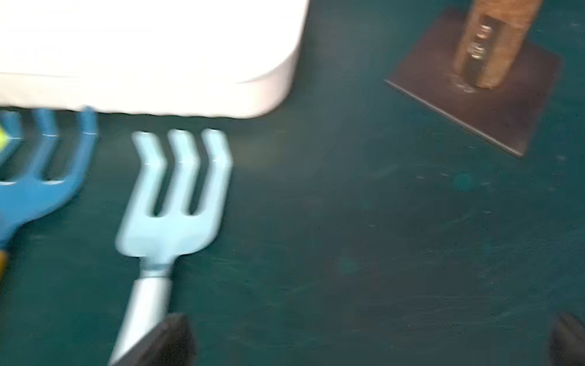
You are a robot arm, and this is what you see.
Can you see whether the point at <117, 283> or the point at <331, 77> is farther from the camera? Answer: The point at <331, 77>.
I'm trying to figure out if the point at <189, 195> or the point at <543, 289> is closer to the camera. Which? Answer: The point at <543, 289>.
Of the point at <224, 208> and the point at <517, 298>, which lies nearer to the camera? Answer: The point at <517, 298>.
How far into the scene is the point at <429, 112>, counting from the camera, in meters? Answer: 0.373 m.
